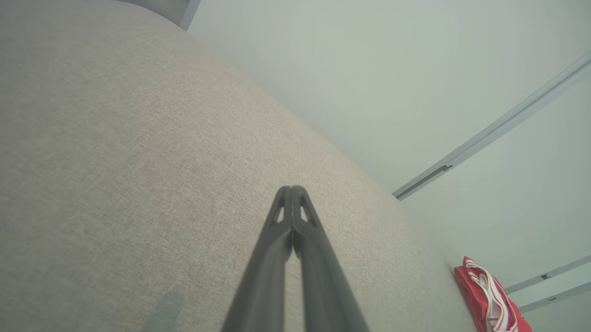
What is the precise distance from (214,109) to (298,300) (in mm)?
234

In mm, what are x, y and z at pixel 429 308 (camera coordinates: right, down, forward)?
(193, 211, 313)

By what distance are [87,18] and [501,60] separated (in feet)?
3.025

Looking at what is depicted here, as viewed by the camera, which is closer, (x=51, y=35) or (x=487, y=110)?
(x=51, y=35)

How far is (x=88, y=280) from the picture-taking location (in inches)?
5.00

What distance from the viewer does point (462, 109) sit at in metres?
0.708

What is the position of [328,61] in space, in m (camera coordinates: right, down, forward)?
(0.105, -0.295, 0.676)

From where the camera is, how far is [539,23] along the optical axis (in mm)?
549

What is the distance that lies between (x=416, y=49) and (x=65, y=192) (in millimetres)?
771

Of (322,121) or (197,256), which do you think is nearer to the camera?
(197,256)

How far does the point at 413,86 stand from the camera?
688mm

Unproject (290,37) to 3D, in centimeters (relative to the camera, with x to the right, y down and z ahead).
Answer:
(-0.9, -35.6, 65.3)

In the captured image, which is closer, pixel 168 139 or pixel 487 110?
pixel 168 139

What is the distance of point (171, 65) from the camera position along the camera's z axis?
30.0cm

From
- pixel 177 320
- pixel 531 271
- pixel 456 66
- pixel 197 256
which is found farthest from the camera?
pixel 531 271

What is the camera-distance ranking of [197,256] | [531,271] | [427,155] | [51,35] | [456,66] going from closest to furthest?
[197,256]
[51,35]
[456,66]
[427,155]
[531,271]

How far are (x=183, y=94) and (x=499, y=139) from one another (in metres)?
0.957

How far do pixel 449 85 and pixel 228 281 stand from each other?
2.599ft

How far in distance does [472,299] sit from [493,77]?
0.617m

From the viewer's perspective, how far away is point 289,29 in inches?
25.27

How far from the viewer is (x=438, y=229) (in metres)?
0.969

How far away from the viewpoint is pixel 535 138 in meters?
0.728

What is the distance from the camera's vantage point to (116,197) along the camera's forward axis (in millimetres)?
158
